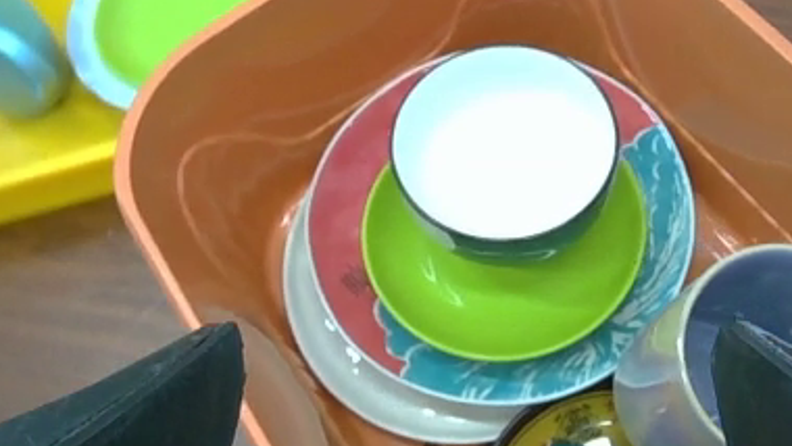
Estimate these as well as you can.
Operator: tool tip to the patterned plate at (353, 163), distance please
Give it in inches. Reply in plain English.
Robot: 13.1 in in a straight line.
